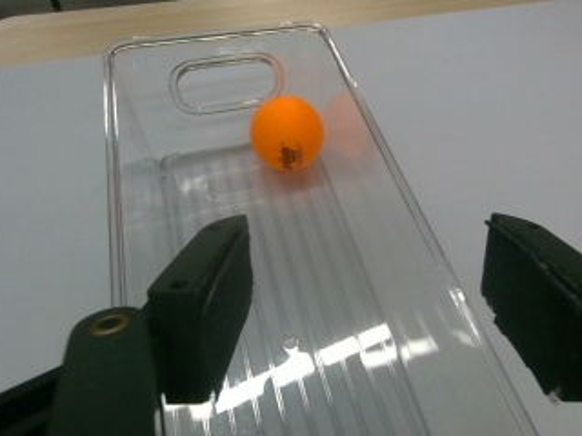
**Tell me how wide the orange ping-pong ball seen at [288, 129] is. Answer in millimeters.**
39 millimeters

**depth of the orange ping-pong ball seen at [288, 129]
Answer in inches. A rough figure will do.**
8 inches

